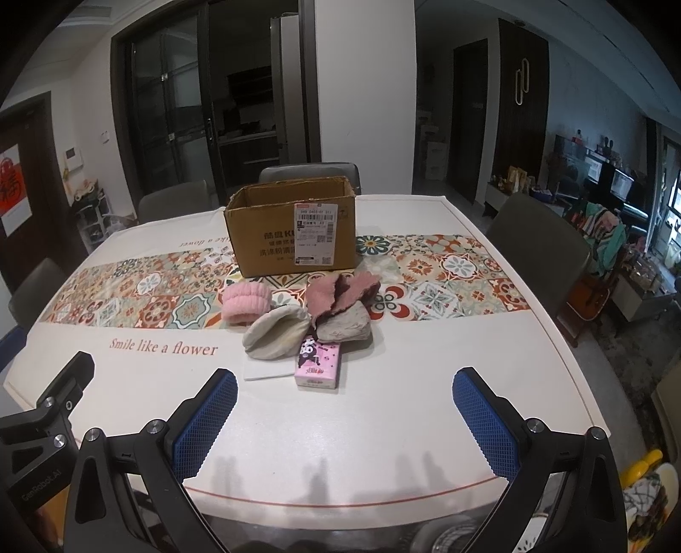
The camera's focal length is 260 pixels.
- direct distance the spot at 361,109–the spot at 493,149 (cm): 164
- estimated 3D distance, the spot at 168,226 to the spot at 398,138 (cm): 135
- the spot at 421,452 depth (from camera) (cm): 25
